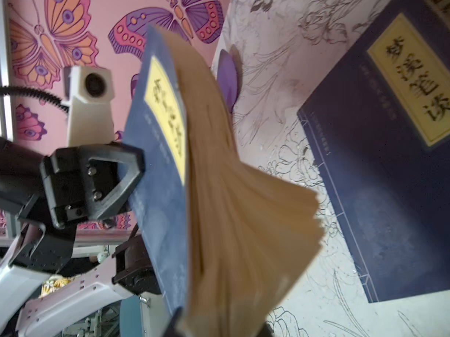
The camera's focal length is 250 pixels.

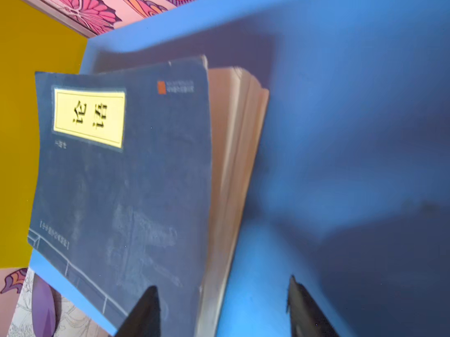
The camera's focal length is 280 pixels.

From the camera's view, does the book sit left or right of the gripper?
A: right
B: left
B
